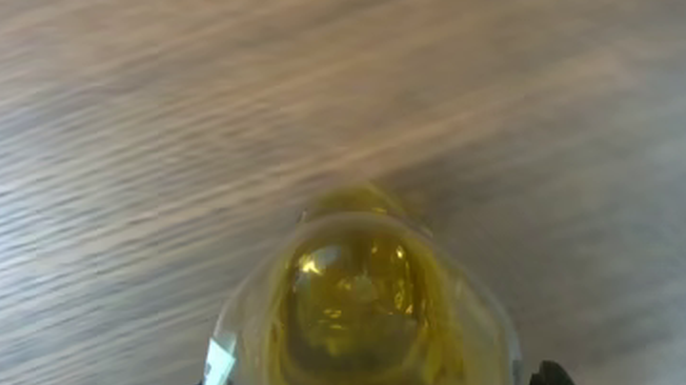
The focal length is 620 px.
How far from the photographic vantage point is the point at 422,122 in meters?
0.203

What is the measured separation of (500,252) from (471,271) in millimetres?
11

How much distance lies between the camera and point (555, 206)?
0.201 meters

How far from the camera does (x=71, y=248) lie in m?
0.206

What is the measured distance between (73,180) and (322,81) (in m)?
0.086

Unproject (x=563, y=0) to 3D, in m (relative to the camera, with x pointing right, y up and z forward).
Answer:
(0.074, 0.065, 0.202)

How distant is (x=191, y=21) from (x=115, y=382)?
0.118 metres

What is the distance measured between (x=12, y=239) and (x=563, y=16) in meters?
0.193

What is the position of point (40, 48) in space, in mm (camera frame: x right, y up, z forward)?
(-96, 46, 207)

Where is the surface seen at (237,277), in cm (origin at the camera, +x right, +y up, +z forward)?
(-3.4, -2.7, 20.5)

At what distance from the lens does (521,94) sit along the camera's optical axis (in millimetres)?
202

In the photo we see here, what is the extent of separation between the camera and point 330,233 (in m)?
0.202

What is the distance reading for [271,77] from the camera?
0.205 meters

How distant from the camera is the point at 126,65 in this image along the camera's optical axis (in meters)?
0.206

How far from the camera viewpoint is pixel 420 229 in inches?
8.00

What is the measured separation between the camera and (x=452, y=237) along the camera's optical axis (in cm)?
20.3

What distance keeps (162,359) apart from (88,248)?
0.043 metres

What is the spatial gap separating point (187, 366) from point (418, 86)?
0.386ft
